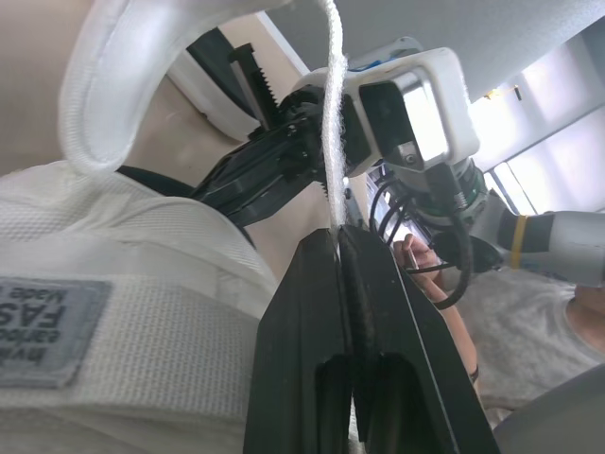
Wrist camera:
- Please compute the straight-line distance between the surface at (13,179) and the surface at (171,396).
- approx. 3.1 in
- Guess how far the surface at (507,226) is from the lens.
- approx. 12.9 in
- What depth would a depth sensor at the camera report for the surface at (243,315)?
- approx. 3.2 in
- Seen from the camera, which is farther off, the surface at (13,179) or the surface at (151,363)?
- the surface at (13,179)
- From the surface at (507,226), how far is the surface at (243,315)?
- approx. 12.3 in
- distance from camera to the surface at (164,408)?
- approx. 2.4 in
